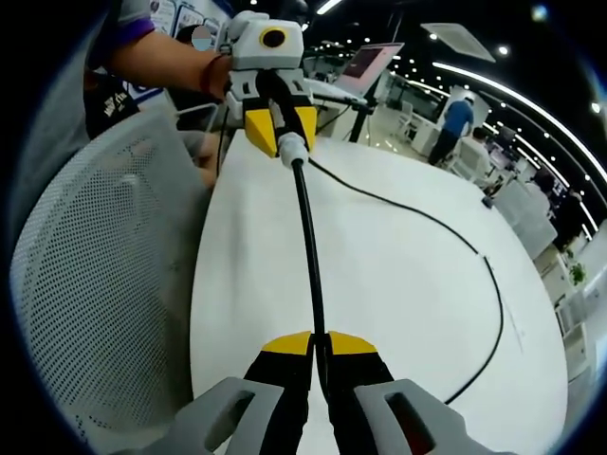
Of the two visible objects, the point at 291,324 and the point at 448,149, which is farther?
the point at 448,149

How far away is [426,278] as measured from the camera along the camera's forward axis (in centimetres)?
28.2

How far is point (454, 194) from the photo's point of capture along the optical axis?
0.585 meters

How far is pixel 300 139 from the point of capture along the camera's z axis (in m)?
0.128

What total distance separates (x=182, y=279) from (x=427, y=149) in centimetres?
423.1

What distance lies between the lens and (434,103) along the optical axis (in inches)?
157.47

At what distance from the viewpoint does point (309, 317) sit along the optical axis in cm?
20.4

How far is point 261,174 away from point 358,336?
0.314m

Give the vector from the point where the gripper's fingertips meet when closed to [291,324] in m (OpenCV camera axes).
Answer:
(-0.025, 0.029, 0.068)

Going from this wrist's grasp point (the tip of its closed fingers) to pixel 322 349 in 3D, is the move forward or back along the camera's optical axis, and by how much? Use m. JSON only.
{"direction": "back", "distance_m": 0.020}

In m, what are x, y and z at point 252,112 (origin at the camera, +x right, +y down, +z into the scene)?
(-0.047, -0.098, 0.131)

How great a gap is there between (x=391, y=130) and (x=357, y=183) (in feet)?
15.122

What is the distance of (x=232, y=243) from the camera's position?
0.803 ft

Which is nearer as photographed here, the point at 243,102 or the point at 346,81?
the point at 243,102

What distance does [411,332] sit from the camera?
213 mm

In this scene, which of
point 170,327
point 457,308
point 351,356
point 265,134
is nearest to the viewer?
point 351,356

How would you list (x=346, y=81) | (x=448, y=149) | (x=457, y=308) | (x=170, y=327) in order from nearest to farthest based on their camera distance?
1. (x=170, y=327)
2. (x=457, y=308)
3. (x=346, y=81)
4. (x=448, y=149)

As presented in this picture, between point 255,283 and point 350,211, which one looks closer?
point 255,283

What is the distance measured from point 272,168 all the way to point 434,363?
432 millimetres

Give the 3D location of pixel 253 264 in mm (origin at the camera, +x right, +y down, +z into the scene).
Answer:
(-70, 34, 232)

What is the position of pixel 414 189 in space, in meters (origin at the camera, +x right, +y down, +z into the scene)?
(0.281, -0.131, 0.490)

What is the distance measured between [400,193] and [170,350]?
1.690ft

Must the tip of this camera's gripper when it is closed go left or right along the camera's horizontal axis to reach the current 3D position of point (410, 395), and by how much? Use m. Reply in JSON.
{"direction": "right", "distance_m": 0.027}

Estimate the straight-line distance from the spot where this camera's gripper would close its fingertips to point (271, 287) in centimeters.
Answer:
10.5

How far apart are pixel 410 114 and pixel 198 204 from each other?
4414mm

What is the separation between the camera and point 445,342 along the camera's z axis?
0.682 feet

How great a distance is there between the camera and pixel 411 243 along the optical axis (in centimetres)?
33.1
